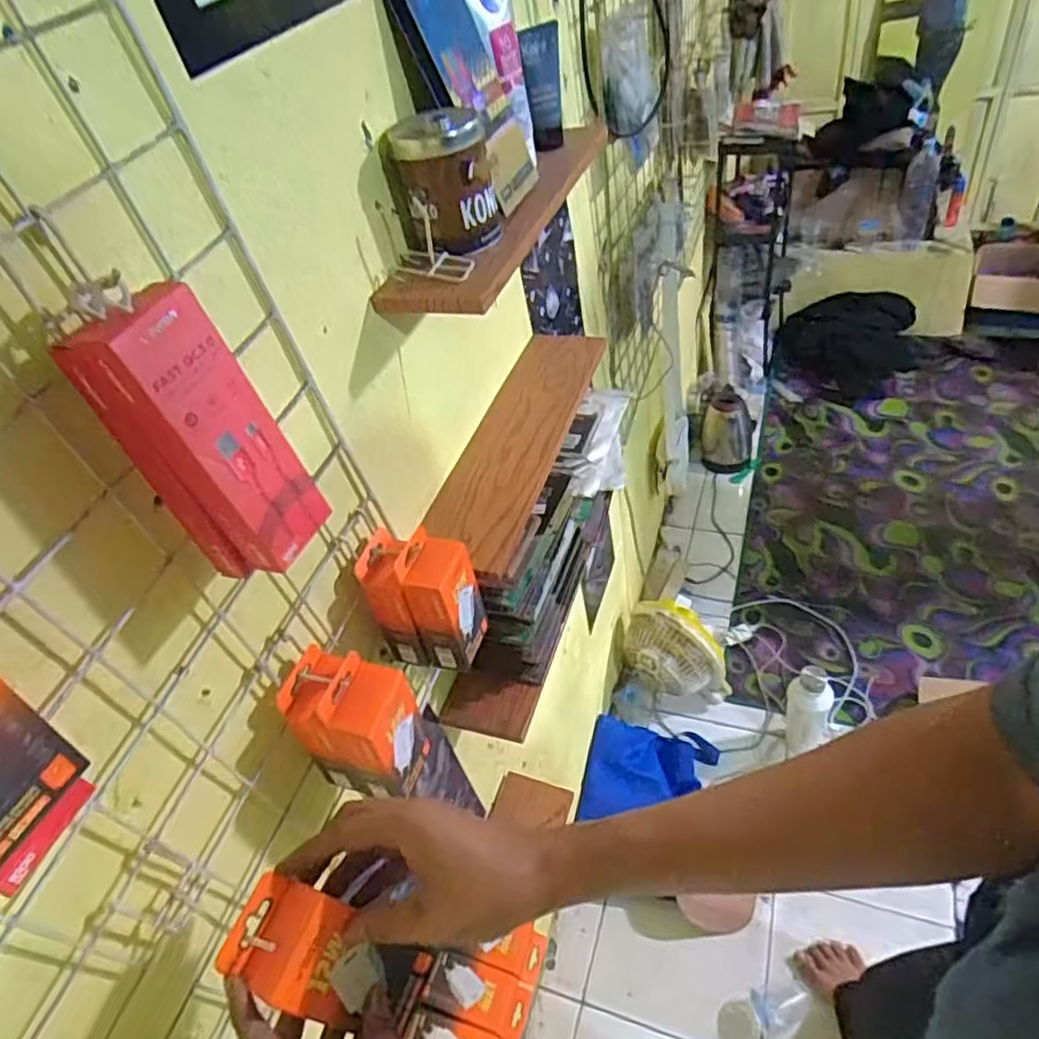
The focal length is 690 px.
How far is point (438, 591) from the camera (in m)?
0.573
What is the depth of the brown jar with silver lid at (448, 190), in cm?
57.9
